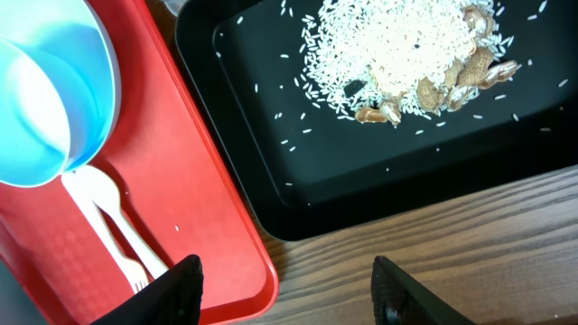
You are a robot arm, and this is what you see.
lateral and vertical TCP move to the pale blue bowl @ 52,30 = Left by 19.5 cm, up by 7.1 cm
the black tray @ 368,171 left/right of gripper = Right
the red tray @ 159,158 left-right relation to gripper = Left
tool tip to the red tray @ 159,158 along axis = 17.3 cm
the black tray @ 368,171 depth estimate = 24.1 cm
